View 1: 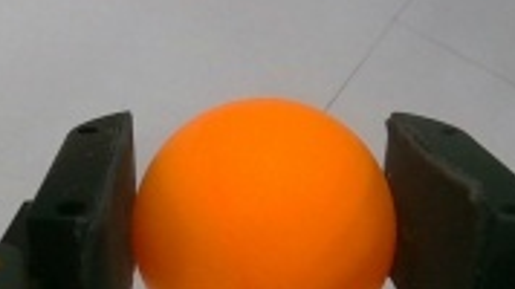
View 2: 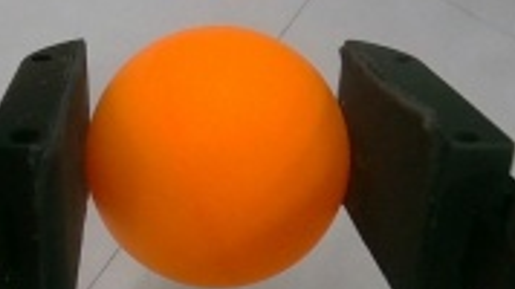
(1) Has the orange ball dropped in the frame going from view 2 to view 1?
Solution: Yes
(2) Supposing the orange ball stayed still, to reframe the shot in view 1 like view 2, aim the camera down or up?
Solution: Down
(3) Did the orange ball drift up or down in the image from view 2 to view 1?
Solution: Down
